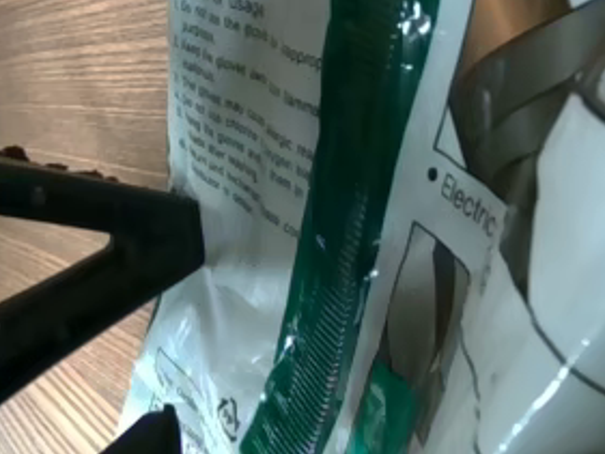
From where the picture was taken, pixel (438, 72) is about 9.4 centimetres away.
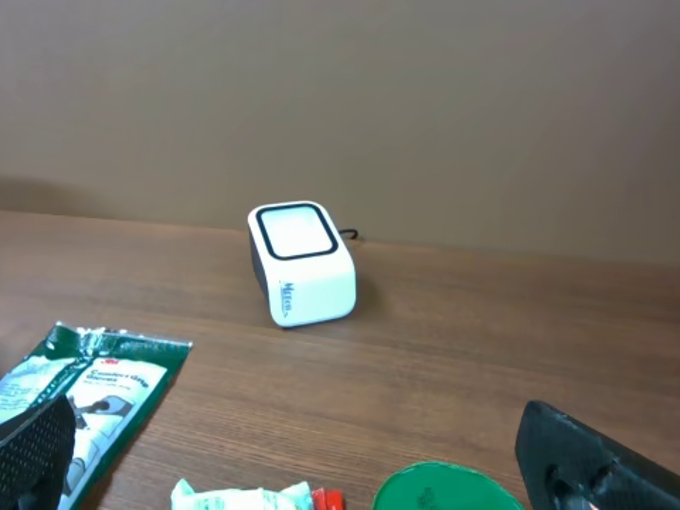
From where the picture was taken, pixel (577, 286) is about 54.0 centimetres away.
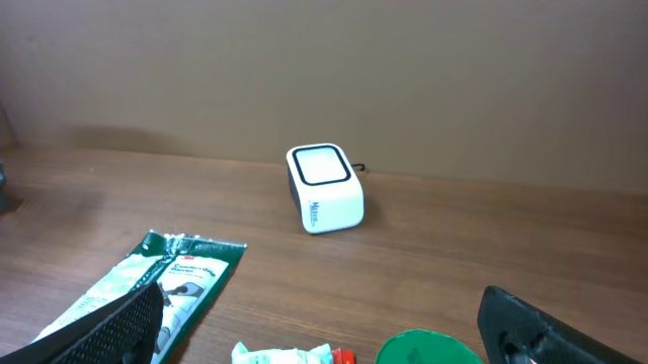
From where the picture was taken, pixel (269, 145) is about 67.9 centimetres away.
